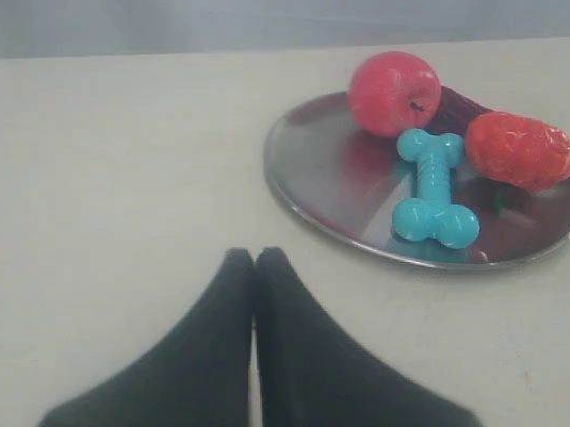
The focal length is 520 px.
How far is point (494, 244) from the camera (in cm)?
35.7
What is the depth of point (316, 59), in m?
0.65
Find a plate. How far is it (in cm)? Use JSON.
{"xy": [341, 177], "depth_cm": 42.4}
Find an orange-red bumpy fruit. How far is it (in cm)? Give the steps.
Location: (523, 152)
Opposite edges: (511, 183), (530, 118)
Apparent span = sqrt((530 - 511)^2 + (183 - 118)^2) = 68 px
Real span: about 5.1 cm
Depth = focal length * real span / apparent span = 520 * 5.1 / 68 = 39.0 cm
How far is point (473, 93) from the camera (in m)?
0.58
